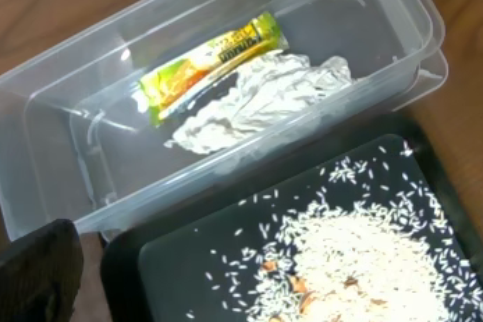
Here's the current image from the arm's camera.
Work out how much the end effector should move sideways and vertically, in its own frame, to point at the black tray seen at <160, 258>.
In the gripper's frame, pointing the fingers straight at the black tray seen at <160, 258> calls for a shift of 11.6 cm to the left and 20.9 cm down.

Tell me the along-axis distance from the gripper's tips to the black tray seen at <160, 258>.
Something like 21.3 cm.

